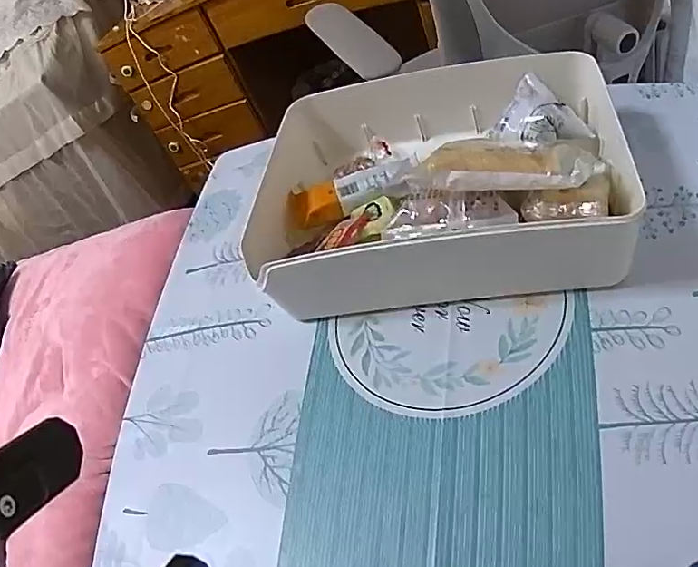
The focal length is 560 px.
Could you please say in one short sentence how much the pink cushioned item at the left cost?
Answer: I'm sorry, but its price can't be told from the photo.
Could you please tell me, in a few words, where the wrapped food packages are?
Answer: Inside the white bin.
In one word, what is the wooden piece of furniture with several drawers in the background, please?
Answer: Desk.
How far away from the viewer does point (269, 406) sit (mm)?
Answer: Looks like 457 mm.
Please tell me whether point (61, 111) or point (309, 361) is farther from the camera.
Answer: Point (61, 111) is deeper.
For point (80, 425) and the long pale bread roll located at (492, 161), which is farther from the camera?
Answer: That's point (80, 425).
Ranking point (312, 442) and point (260, 309) by distance from the camera, which comes out farther?
Answer: Point (260, 309) is further away.
